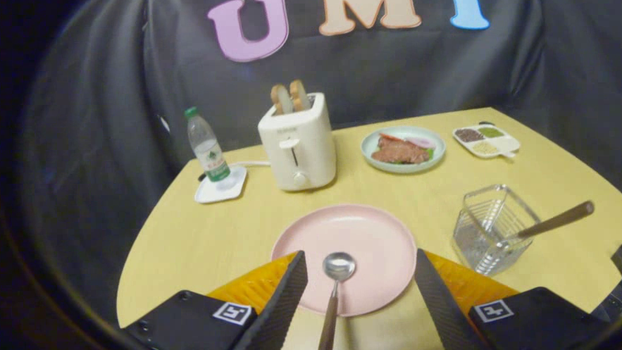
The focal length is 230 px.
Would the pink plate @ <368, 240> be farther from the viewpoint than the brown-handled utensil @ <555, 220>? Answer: yes
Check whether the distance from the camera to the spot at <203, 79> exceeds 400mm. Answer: yes
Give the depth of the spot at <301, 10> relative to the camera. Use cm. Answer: approx. 57.0cm
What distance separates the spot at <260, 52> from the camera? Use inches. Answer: approx. 26.4in
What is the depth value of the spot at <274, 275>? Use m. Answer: approx. 0.117m
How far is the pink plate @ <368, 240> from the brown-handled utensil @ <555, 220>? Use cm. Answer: approx. 26.2cm
